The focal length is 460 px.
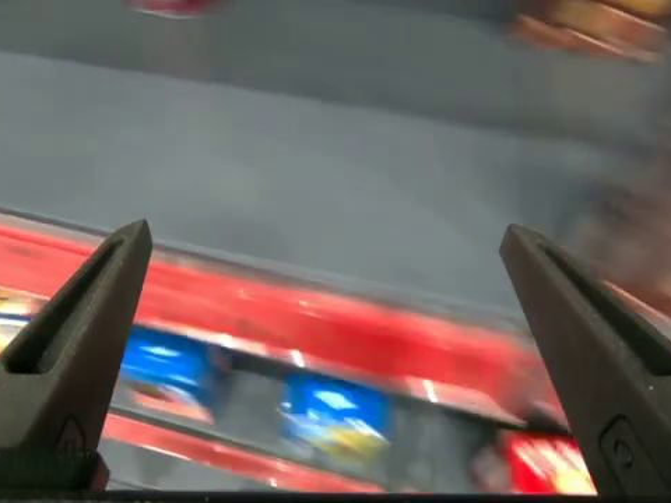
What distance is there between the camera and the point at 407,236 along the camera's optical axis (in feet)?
0.90

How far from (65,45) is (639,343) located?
433 millimetres

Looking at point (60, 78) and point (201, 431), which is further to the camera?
point (201, 431)

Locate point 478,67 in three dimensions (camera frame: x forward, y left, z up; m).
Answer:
(0.392, -0.119, 0.154)

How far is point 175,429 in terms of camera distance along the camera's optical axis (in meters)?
0.47

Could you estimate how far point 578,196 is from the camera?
311 millimetres

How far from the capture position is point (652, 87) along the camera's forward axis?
1.298 ft

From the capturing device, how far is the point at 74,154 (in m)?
0.29

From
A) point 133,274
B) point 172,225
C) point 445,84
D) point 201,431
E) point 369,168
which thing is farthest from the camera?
point 201,431

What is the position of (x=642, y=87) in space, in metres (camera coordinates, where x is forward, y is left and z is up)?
(0.395, -0.250, 0.135)

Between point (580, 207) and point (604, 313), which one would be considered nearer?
point (604, 313)

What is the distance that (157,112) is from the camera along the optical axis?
12.53 inches

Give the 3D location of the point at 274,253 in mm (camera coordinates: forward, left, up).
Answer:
(257, 35, -1)

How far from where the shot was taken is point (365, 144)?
0.32 meters

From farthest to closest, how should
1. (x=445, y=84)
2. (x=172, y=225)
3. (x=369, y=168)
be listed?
(x=445, y=84) > (x=369, y=168) > (x=172, y=225)

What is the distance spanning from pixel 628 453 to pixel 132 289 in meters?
0.10

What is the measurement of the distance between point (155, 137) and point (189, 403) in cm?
26.6

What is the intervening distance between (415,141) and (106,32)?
27.9cm

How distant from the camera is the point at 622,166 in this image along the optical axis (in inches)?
13.14

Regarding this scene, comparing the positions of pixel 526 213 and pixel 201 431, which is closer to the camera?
pixel 526 213

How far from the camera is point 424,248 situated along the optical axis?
10.68 inches

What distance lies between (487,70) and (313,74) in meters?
0.15

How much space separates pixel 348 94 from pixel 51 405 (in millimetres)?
325
